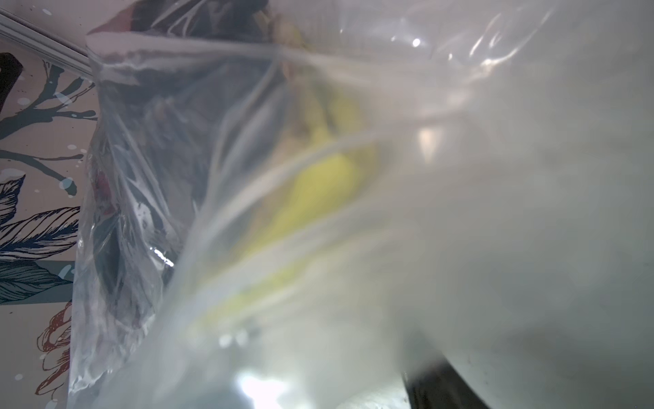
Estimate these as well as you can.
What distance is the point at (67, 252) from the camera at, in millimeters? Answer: It's about 545 mm away.
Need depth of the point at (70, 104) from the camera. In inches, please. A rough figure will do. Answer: Maybe 23 in.
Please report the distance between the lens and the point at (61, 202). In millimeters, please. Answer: That's 552 mm.
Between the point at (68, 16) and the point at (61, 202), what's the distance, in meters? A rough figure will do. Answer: ~0.40 m
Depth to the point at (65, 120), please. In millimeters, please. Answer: Roughly 582 mm from the viewpoint.
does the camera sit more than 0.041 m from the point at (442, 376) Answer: yes
